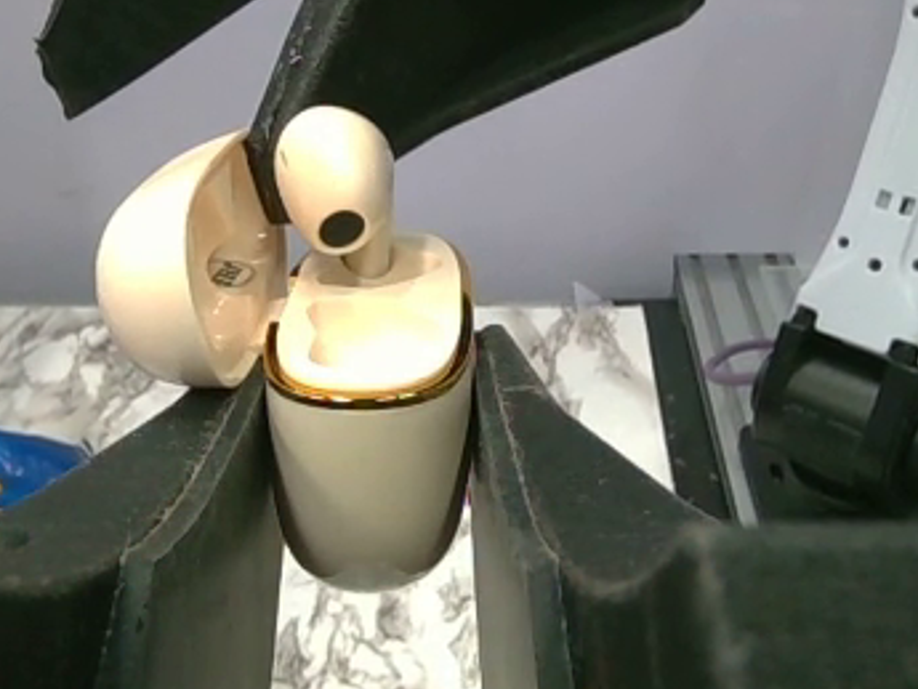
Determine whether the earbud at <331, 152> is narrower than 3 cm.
Yes
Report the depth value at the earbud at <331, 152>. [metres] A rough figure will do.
Roughly 0.12 m from the viewpoint.
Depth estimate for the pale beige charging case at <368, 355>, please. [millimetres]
111 mm or so.
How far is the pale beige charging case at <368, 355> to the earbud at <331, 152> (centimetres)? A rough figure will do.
They're about 3 cm apart.
